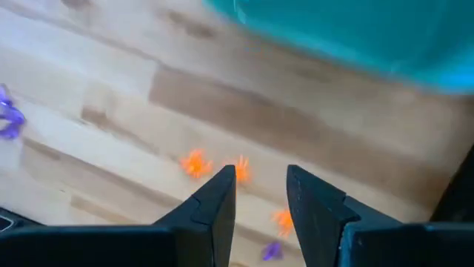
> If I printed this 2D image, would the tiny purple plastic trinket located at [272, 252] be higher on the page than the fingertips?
no
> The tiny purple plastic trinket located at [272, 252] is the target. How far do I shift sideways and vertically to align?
right: 0.9 inches, down: 6.2 inches
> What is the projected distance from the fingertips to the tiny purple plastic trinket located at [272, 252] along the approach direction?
4.1 inches
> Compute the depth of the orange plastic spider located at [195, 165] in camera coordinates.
9.8 inches
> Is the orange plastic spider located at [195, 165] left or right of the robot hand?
left
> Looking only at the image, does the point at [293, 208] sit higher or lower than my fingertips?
lower
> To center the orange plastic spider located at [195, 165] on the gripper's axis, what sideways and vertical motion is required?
left: 2.3 inches, down: 2.5 inches
